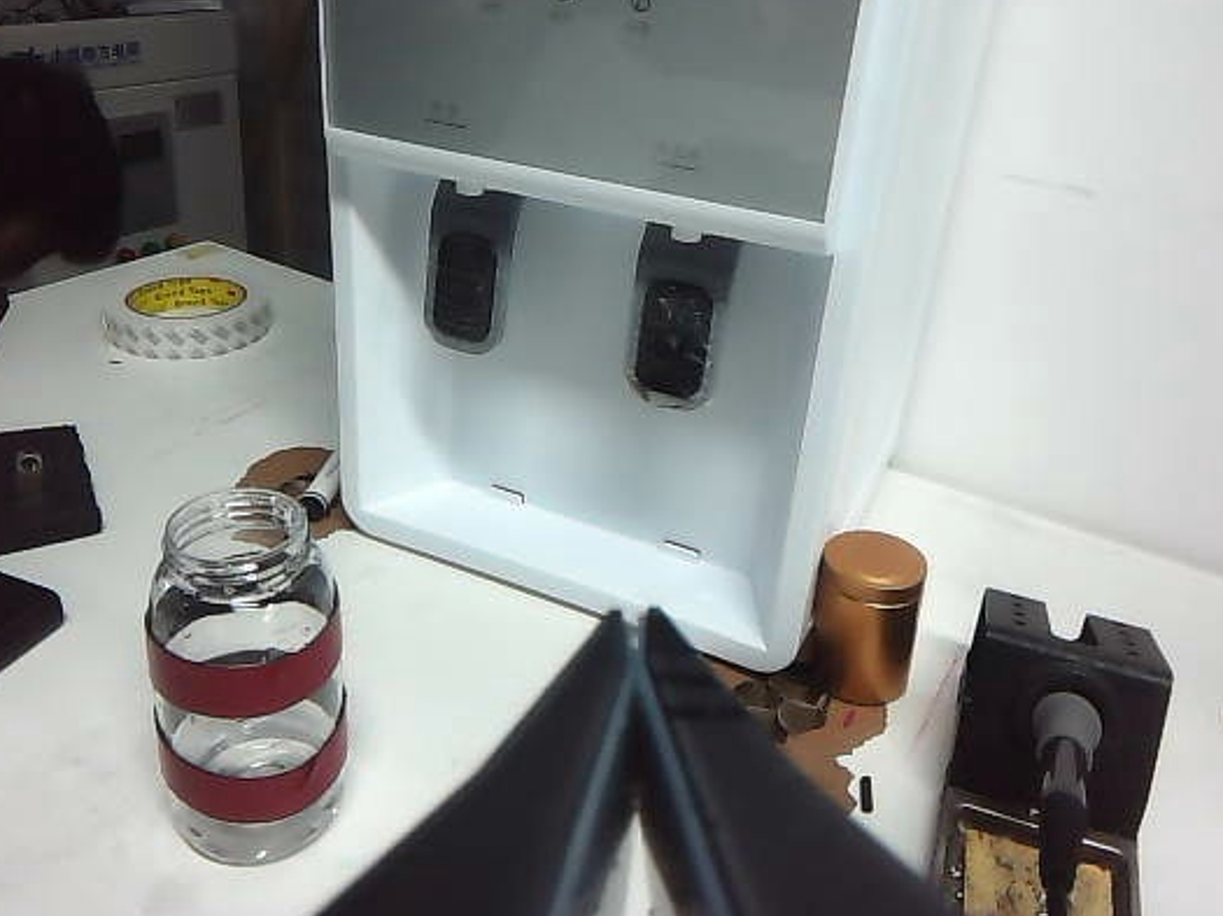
Let me know the length of the bottle at (245, 616). (Unit: inches)
~5 in
What is the depth value of the bottle at (245, 616) in inches?
~14 in
